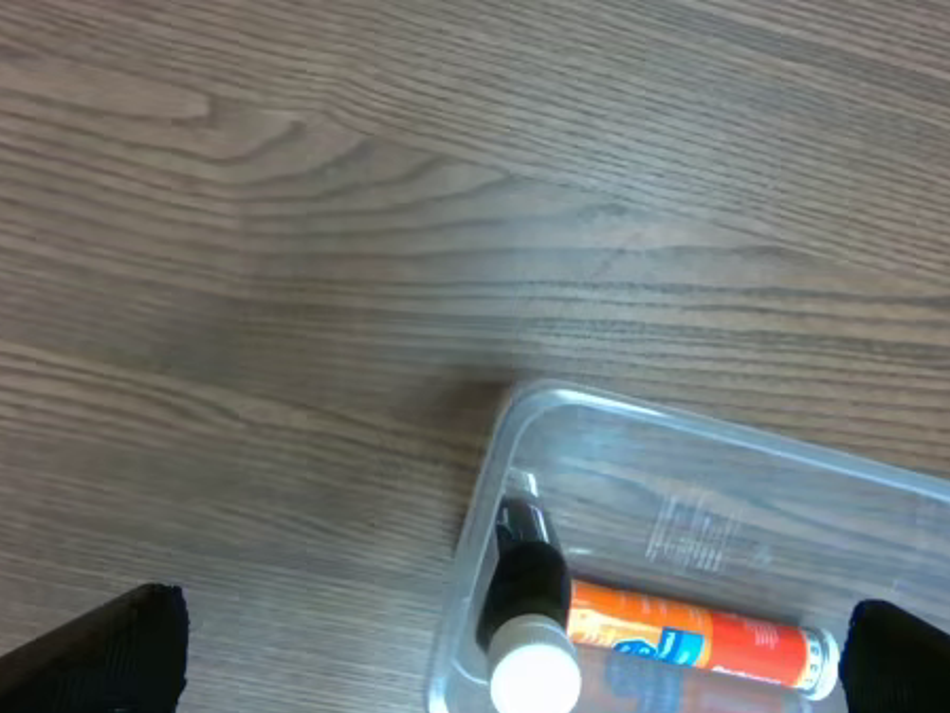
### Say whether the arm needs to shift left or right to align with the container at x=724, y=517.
Right, that's it.

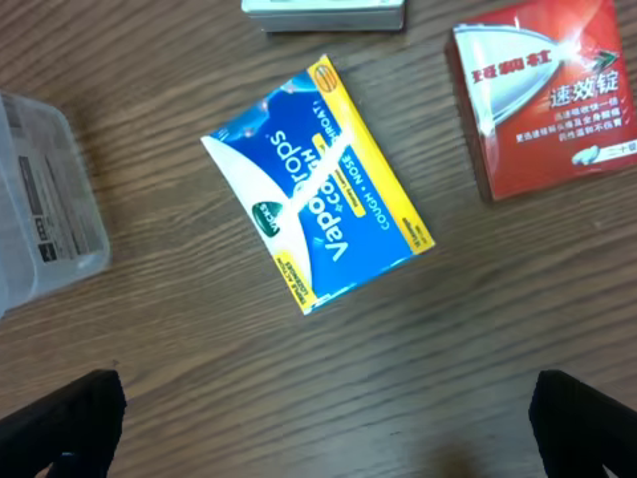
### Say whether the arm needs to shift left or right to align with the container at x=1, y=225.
Left, that's it.

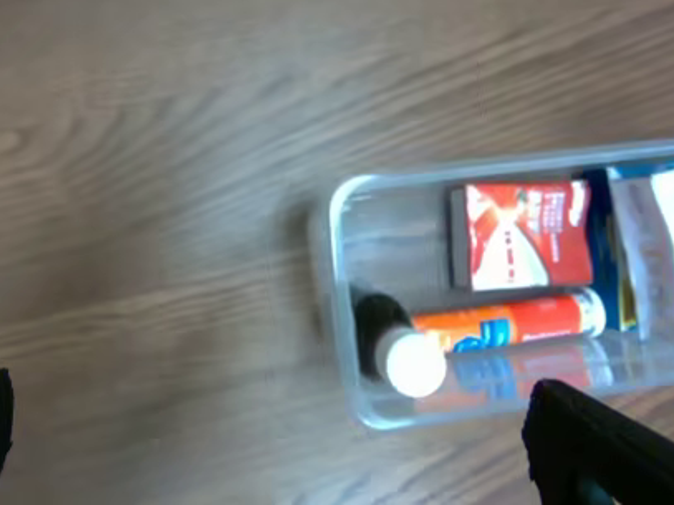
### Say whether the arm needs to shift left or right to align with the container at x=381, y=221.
Right, that's it.

